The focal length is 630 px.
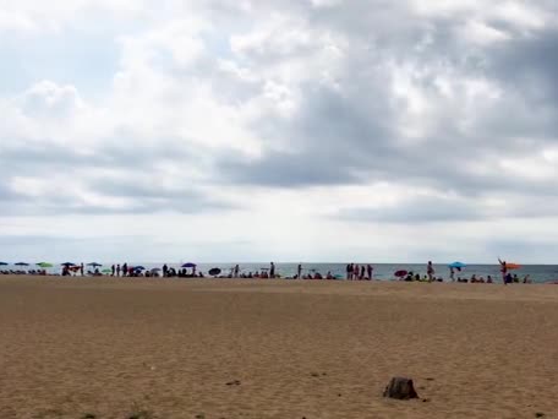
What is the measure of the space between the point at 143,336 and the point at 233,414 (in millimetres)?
9928

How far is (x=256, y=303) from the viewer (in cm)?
3188

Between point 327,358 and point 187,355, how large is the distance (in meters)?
3.34

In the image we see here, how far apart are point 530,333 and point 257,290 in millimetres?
25166

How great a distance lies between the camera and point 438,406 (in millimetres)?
10199

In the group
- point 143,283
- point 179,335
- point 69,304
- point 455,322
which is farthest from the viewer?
point 143,283

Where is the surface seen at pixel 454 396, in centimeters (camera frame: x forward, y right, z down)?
(1096, 304, 323)

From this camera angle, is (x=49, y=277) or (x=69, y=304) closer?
(x=69, y=304)

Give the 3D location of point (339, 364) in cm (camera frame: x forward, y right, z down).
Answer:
(1423, 136, 349)

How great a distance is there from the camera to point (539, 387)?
11.7m

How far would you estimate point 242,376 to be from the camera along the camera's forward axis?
1255 cm

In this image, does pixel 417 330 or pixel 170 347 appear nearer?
pixel 170 347

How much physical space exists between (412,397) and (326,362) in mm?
4071

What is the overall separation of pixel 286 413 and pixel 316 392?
1673 millimetres

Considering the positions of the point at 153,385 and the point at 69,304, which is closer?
the point at 153,385

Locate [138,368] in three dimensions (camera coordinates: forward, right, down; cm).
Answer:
(1337, -298, 337)

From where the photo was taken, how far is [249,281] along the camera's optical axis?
62.3 metres

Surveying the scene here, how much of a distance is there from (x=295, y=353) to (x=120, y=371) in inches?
182

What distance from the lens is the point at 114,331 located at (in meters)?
19.9

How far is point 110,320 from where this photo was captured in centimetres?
2342

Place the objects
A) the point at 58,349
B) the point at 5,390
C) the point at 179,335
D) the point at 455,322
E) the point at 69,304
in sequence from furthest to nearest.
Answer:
the point at 69,304 → the point at 455,322 → the point at 179,335 → the point at 58,349 → the point at 5,390

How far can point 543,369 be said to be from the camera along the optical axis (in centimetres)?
1366

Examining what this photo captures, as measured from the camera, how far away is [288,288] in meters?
46.4
